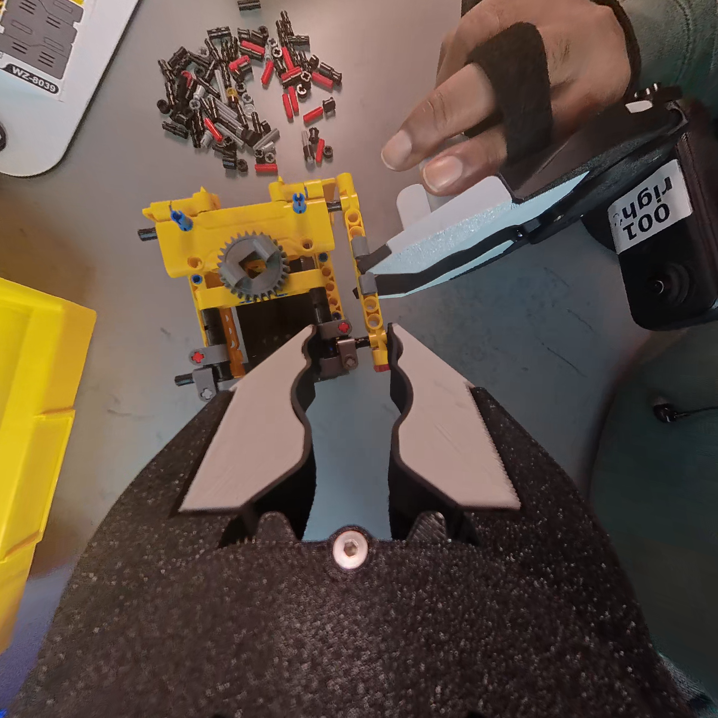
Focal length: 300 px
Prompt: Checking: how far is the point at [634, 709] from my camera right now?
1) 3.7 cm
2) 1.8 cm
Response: 1)

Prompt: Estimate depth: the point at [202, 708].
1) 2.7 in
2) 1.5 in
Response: 2)

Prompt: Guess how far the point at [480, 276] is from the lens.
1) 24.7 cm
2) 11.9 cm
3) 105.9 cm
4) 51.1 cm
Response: 1)

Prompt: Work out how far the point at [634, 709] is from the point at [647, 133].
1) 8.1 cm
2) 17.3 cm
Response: 2)

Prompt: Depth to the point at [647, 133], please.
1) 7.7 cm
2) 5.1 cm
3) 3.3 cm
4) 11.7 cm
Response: 4)

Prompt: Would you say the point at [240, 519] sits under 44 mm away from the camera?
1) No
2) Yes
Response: 1)

